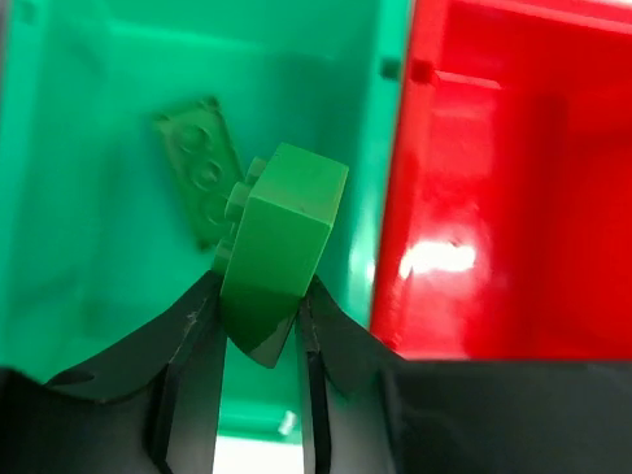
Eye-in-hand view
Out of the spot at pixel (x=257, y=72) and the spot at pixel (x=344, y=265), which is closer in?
spot at pixel (x=344, y=265)
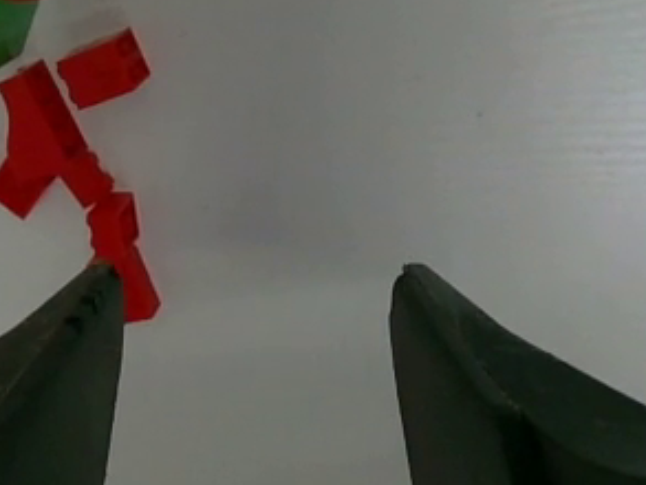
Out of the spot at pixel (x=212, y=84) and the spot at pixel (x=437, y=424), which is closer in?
spot at pixel (x=437, y=424)
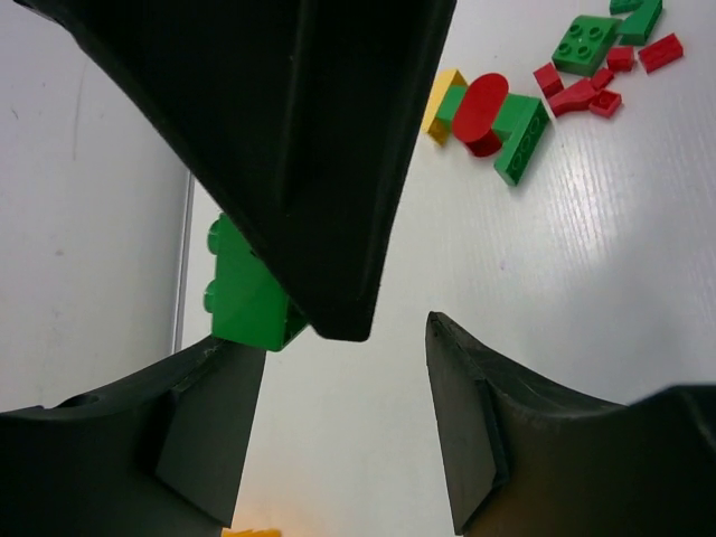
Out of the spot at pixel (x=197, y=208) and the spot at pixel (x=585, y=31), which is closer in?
spot at pixel (x=585, y=31)
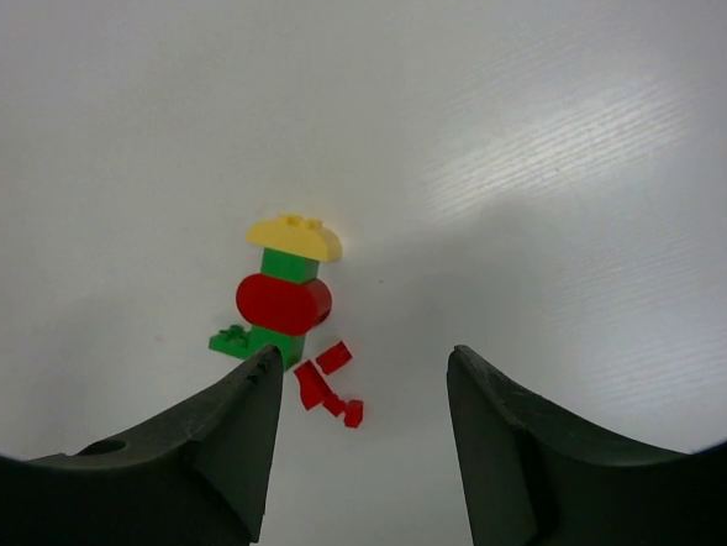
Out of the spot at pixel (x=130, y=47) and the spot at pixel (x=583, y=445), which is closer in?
spot at pixel (x=583, y=445)
